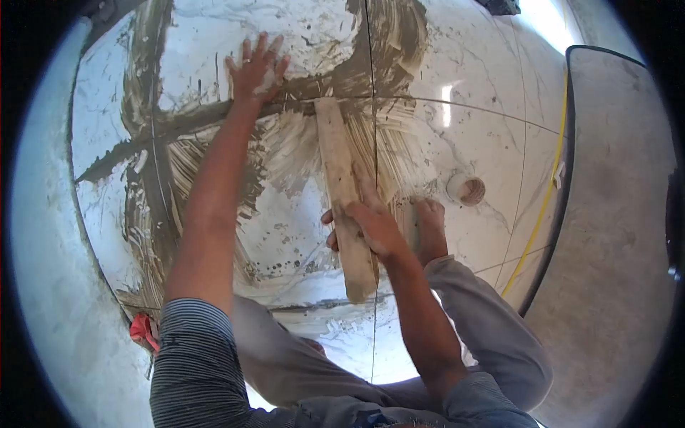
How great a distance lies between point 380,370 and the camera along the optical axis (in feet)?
2.53

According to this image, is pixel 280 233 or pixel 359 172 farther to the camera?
pixel 280 233

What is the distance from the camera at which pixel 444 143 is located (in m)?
0.45

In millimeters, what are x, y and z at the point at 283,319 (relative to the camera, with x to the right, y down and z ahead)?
(-194, 285, 587)

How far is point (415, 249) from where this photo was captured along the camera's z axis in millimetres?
531

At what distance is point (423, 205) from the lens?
472 mm

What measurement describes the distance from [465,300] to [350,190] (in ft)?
0.99

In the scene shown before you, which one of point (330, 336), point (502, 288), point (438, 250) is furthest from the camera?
point (502, 288)

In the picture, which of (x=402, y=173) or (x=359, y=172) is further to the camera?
(x=402, y=173)

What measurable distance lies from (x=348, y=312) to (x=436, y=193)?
40.8 cm

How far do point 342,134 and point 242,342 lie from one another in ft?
1.47

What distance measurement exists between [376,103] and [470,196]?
1.094 feet

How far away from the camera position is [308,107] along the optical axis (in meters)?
0.38

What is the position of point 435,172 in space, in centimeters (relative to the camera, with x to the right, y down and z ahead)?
(20.2, -11.8, 47.5)

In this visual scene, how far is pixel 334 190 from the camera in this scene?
325mm

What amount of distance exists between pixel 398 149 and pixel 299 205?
242 millimetres

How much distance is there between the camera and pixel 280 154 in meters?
0.41

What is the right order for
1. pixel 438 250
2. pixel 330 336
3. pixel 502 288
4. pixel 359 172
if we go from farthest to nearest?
pixel 502 288
pixel 330 336
pixel 438 250
pixel 359 172

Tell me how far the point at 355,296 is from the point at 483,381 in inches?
8.87

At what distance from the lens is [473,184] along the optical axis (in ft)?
1.64

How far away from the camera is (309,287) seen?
0.54 m

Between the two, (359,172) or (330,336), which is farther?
(330,336)

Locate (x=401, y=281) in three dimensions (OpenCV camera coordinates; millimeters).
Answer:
(77, 84, 304)
